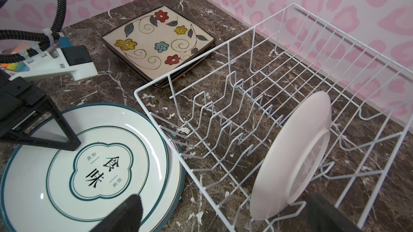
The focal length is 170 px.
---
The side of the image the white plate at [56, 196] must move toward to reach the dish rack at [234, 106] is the right.
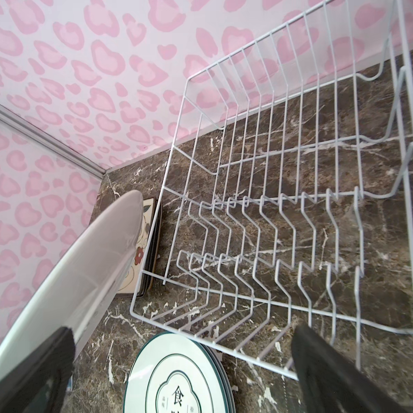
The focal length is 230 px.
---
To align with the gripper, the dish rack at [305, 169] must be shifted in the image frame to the left.
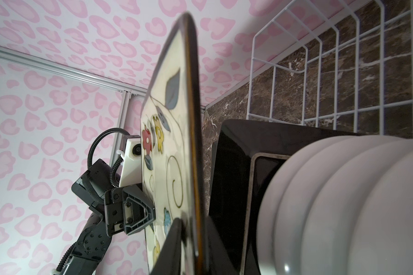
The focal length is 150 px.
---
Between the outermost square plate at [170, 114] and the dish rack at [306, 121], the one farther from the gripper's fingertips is the dish rack.
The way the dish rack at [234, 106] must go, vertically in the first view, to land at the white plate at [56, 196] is down.
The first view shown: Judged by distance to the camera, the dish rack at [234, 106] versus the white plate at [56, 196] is farther.
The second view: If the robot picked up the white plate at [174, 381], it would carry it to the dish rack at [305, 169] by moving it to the right in the frame.
